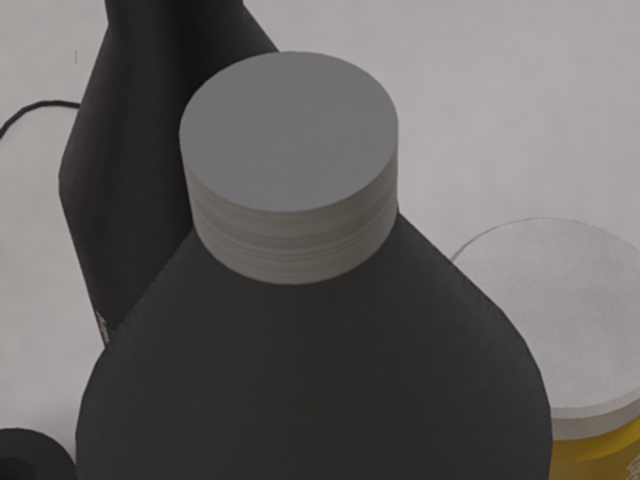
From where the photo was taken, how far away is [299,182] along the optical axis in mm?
168

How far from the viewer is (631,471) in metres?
0.36

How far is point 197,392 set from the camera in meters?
0.20

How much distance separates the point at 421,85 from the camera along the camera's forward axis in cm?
61.5

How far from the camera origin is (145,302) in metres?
0.22

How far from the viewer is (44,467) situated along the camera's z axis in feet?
1.55

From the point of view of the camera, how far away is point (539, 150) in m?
0.59

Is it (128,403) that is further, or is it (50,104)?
(50,104)

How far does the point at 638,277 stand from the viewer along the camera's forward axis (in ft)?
1.15

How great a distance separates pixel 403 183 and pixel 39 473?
0.21 metres

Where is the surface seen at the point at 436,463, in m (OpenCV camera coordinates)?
(0.018, 0.035, 0.202)

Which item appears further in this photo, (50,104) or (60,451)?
(50,104)

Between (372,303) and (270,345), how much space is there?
0.02 meters

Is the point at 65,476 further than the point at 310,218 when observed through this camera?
Yes

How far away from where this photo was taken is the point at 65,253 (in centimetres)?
55.9

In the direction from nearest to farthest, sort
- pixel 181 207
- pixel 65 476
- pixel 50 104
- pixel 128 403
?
pixel 128 403 < pixel 181 207 < pixel 65 476 < pixel 50 104

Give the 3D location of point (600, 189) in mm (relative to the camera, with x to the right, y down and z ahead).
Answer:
(125, -23, 571)

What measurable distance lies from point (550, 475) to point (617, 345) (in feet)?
0.13

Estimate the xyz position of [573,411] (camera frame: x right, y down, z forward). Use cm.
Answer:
(6.5, 4.4, 32.6)

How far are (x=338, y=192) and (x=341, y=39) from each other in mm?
480

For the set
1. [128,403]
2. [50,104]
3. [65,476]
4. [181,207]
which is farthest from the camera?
[50,104]

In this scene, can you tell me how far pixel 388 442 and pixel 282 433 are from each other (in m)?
0.02

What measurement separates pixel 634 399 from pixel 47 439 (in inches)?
9.46
